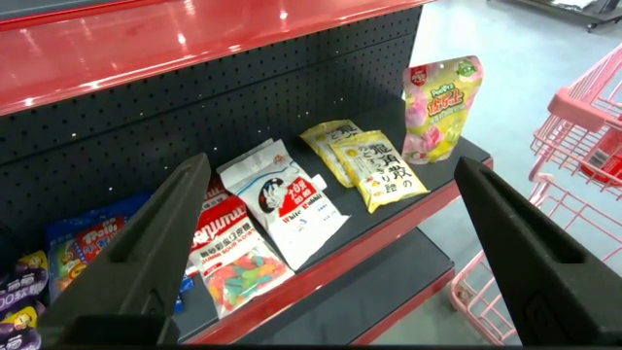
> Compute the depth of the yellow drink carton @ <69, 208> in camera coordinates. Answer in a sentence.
I don't see any yellow drink carton in this image.
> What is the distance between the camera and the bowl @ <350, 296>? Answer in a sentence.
I'd need a view that shows the bowl, and this one doesn't.
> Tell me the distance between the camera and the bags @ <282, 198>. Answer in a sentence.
The distance from the camera to the bags @ <282, 198> is 558 mm.
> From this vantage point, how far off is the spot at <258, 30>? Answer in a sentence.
In camera coordinates, the spot at <258, 30> has a depth of 206 mm.
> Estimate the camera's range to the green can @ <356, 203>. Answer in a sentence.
I'd need a view that shows the green can, and this one doesn't.
